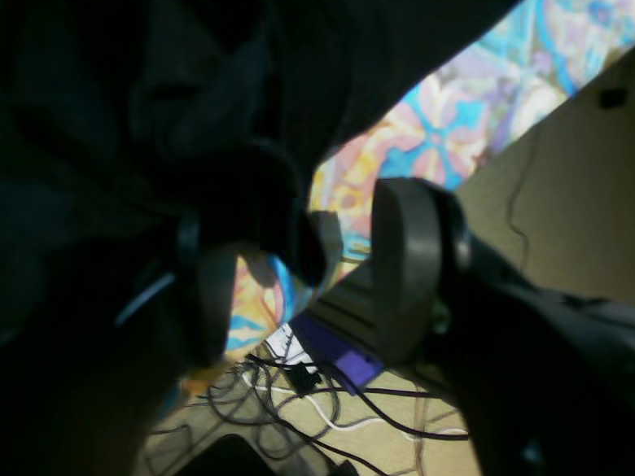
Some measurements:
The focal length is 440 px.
Report the depth value at point <615, 157>. In centimeters, please.
Answer: 128.8
how far is point <277, 290> from point <613, 130> in real life
In centimeters, please.
Answer: 146.7
For point <223, 75> and point <457, 62>, whose distance to the camera is larger?
Answer: point <457, 62>
